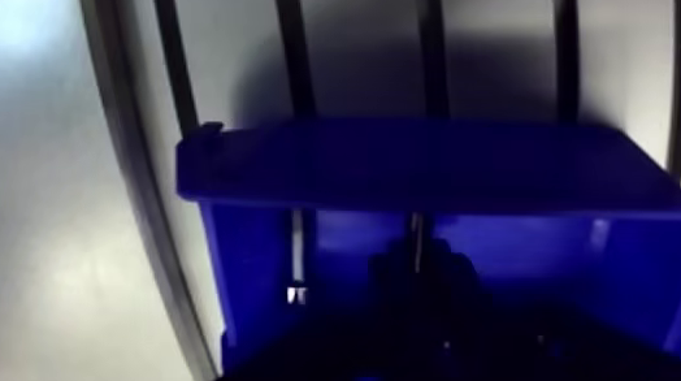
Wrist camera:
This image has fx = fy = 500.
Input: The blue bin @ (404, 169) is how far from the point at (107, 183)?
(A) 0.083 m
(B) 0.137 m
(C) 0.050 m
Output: (B) 0.137 m
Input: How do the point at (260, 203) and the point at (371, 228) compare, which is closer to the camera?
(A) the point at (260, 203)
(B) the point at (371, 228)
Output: (A) the point at (260, 203)
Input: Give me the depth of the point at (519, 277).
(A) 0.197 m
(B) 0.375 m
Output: (A) 0.197 m
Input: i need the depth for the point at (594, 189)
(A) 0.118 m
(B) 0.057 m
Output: (A) 0.118 m
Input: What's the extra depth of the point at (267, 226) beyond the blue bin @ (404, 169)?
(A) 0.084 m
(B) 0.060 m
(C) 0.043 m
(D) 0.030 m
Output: (B) 0.060 m
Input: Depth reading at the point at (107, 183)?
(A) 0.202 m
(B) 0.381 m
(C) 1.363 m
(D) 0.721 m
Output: (A) 0.202 m
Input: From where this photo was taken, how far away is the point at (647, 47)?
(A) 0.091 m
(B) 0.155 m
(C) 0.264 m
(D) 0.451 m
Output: (B) 0.155 m
